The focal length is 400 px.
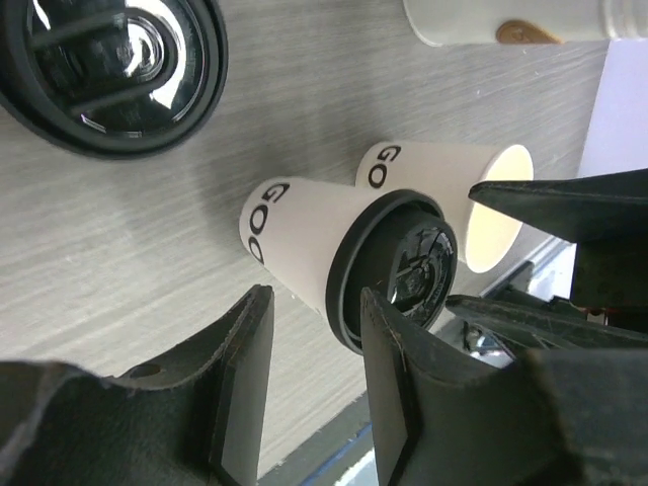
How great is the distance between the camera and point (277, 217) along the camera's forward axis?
226 mm

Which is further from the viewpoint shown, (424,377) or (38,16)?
(38,16)

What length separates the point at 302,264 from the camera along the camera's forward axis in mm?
201

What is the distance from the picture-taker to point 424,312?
0.21 metres

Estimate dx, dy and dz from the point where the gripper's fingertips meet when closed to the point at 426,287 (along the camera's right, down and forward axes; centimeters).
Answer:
(5.7, 0.4, 5.9)

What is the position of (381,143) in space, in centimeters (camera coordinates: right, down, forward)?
(4.5, -8.2, 31.9)

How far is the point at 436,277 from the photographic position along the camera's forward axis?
0.21 meters

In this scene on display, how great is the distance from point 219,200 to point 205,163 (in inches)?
1.00

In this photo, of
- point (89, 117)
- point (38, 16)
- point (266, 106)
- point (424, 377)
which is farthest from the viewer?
point (266, 106)

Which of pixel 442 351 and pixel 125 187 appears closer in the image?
pixel 442 351

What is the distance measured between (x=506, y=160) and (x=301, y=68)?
0.14 metres

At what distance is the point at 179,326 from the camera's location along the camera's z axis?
0.26 m

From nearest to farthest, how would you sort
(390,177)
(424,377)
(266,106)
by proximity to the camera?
(424,377), (266,106), (390,177)

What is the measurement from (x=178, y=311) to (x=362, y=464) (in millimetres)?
363

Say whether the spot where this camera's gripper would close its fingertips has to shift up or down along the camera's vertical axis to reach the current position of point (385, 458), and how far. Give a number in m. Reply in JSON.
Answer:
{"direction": "down", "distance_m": 0.032}

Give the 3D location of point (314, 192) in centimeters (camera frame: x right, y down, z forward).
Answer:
(-0.6, -2.9, 22.1)

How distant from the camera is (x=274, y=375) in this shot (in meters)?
0.34

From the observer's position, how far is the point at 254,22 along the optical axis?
0.23 metres

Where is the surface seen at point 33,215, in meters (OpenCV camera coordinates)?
(-0.137, -0.014, 0.185)

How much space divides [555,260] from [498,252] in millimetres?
576

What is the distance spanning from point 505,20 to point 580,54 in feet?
1.28

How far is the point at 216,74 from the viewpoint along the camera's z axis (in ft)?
0.54

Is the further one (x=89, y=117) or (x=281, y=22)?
(x=281, y=22)

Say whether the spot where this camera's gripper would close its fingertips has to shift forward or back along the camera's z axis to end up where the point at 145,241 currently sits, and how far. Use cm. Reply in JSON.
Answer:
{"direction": "forward", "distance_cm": 7.6}

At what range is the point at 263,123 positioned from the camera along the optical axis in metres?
0.25

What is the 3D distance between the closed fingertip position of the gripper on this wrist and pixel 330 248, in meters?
0.04

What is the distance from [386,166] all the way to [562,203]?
0.13 meters
